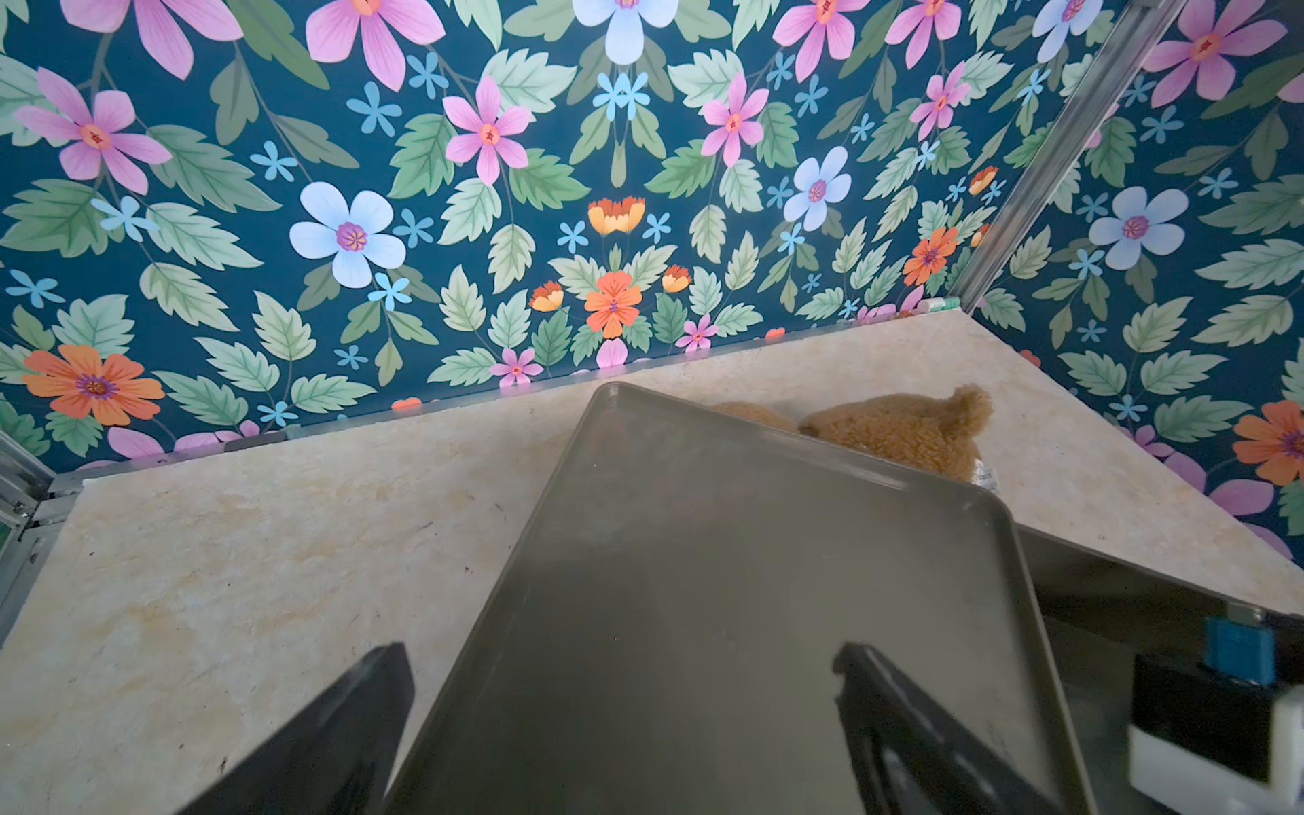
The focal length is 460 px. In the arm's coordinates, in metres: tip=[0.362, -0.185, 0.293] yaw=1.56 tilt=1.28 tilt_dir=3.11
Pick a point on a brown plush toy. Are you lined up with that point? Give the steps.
Brown plush toy: at (909, 430)
Spot straight below the gripper: below the picture
Offset right in the picture ~ 0.228 m
Offset up in the picture ~ 0.211 m
Picture right, in the arm's axes = (cos(yaw), sin(yaw)) = (cos(1.56), sin(1.56)) = (0.011, 1.000)
Picture up, in the arm's axes = (-sin(yaw), cos(yaw)) = (-1.000, 0.011)
Move = offset right * picture right + offset up * picture up = 0.228 * (0.011, 1.000) + 0.211 * (-1.000, 0.011) = (-0.208, 0.230) m
Target = tip + move = (0.362, -0.185) + (-0.208, 0.230) = (0.154, 0.045) m
Length of the move = sqrt((-0.208)**2 + 0.230**2) = 0.310 m
Lined up (within 0.02 m)? 0.310 >= 0.02, so no
